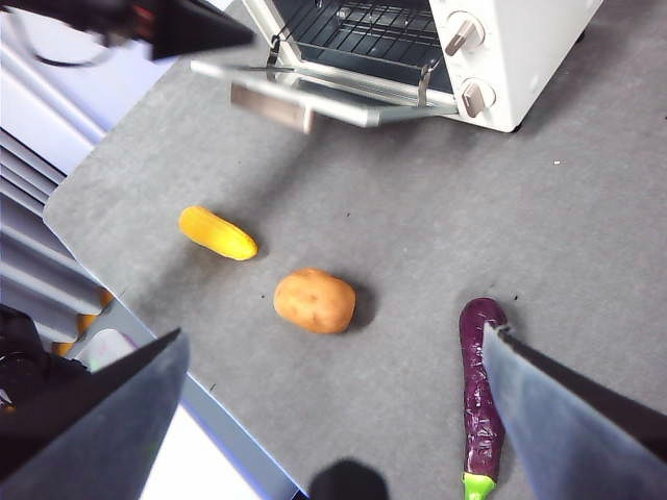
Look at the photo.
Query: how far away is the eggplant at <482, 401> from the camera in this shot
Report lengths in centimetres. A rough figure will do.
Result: 37 cm
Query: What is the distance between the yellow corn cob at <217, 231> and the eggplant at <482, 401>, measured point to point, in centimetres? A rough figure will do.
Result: 36 cm
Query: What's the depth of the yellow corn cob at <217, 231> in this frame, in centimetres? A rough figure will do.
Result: 58 cm
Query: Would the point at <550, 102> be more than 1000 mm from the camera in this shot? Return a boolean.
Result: false
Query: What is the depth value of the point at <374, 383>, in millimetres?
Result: 448 mm
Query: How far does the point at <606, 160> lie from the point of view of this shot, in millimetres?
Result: 467 mm
